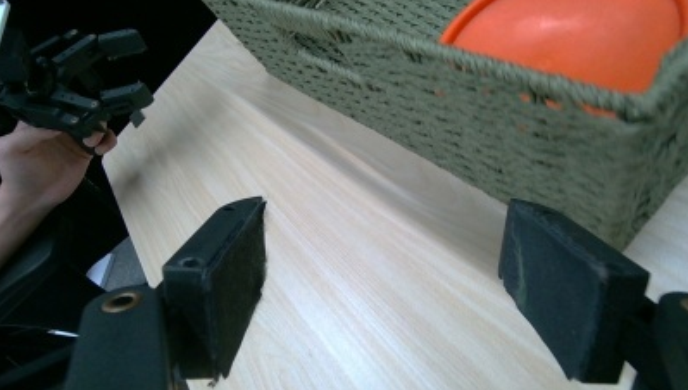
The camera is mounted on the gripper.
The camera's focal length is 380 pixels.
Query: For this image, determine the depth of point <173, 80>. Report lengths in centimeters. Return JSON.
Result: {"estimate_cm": 58.0}
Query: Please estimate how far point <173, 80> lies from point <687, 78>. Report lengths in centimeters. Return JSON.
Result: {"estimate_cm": 61.5}
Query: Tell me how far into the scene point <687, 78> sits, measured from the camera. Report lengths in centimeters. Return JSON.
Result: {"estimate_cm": 10.2}
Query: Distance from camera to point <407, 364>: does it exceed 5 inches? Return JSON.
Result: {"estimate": true}
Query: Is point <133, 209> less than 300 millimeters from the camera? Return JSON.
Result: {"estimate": false}
